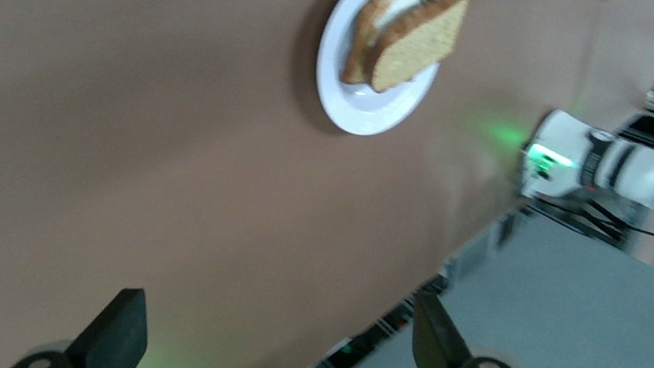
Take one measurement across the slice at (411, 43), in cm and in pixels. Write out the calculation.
True size ≈ 14.7 cm
Edges: (368, 71), (467, 8)
Apparent size = sqrt((467 - 368)^2 + (71 - 8)^2) = 117 px
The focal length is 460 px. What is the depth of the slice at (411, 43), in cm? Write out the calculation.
Distance = focal length * true size / apparent size = 460 * 14.7 / 117 = 57.8 cm
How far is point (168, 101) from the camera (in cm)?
46.1
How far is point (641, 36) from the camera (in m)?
1.192
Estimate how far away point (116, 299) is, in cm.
14.0
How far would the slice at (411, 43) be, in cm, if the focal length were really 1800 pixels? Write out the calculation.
Distance = focal length * true size / apparent size = 1800 * 14.7 / 117 = 226.2 cm
